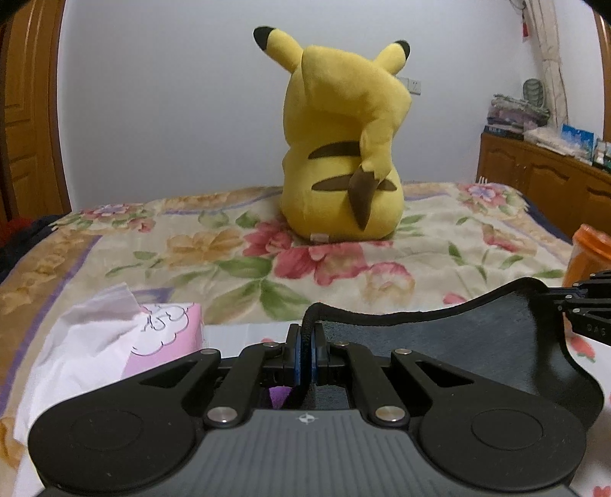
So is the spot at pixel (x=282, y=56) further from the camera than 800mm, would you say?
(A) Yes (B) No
B

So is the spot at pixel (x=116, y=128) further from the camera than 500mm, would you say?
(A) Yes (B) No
A

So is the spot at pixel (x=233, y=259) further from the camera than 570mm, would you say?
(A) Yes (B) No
B

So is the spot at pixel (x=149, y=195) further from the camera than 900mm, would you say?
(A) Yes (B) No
A

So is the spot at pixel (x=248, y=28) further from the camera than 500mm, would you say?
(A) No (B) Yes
B

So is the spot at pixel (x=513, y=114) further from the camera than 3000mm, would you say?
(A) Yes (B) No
B

